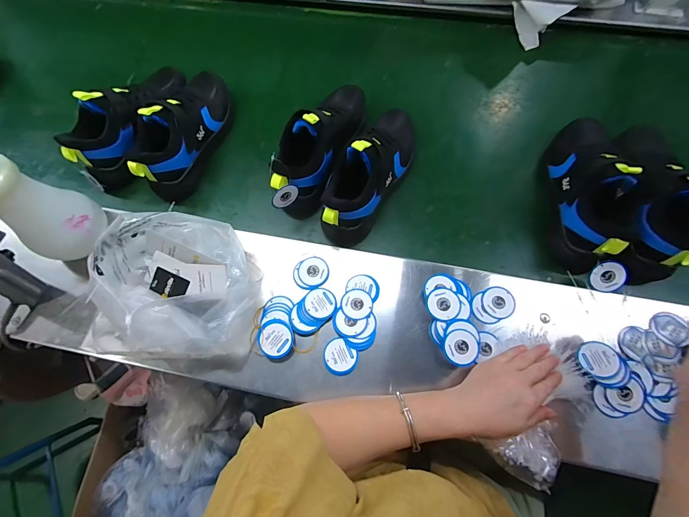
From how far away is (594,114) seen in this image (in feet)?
1.95

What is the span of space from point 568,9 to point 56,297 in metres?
1.06

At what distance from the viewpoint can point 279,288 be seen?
1.644 feet

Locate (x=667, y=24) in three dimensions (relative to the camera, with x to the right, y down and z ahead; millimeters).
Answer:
(650, -471, 637)

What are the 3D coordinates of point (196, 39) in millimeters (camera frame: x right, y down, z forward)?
(-333, -492, 712)

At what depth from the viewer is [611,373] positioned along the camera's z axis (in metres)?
0.42

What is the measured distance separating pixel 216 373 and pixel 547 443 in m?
0.44

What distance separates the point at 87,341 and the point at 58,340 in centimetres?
6.1

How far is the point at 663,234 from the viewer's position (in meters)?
0.44

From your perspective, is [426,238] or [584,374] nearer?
[584,374]

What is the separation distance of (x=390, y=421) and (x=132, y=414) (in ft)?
2.79

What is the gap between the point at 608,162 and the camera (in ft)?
1.47

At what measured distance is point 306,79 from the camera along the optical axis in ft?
2.19

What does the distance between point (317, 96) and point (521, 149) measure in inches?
16.12

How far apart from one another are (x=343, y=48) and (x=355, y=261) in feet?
1.56

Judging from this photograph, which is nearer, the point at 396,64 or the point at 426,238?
the point at 426,238

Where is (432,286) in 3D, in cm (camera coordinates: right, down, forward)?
(12.9, 4.1, 46.5)

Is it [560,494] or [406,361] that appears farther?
[560,494]

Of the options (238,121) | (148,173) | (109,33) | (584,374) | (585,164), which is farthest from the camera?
(109,33)

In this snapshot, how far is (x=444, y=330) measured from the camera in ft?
1.45

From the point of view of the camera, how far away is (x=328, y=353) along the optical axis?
0.45 metres

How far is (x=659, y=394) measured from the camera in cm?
40.9

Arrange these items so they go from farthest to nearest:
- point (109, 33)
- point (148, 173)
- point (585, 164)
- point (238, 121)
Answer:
point (109, 33) → point (238, 121) → point (148, 173) → point (585, 164)
